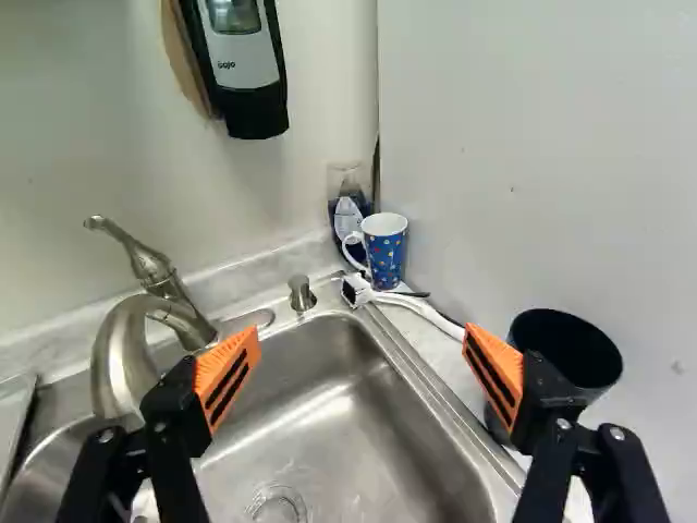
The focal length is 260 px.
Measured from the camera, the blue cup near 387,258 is 0.50 meters away.
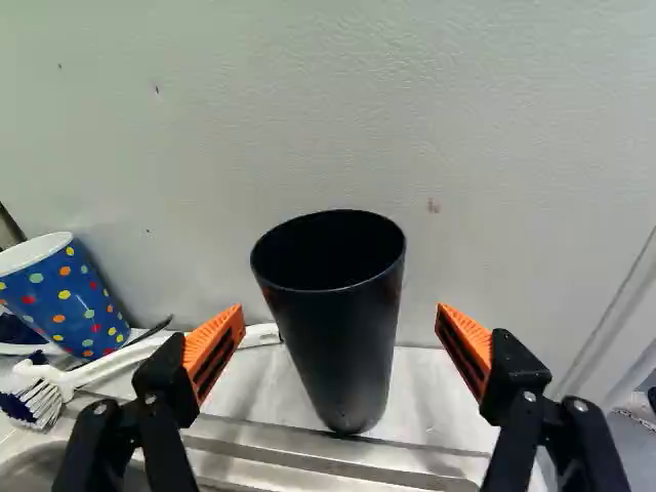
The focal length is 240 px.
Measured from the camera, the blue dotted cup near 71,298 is 0.25 meters away.
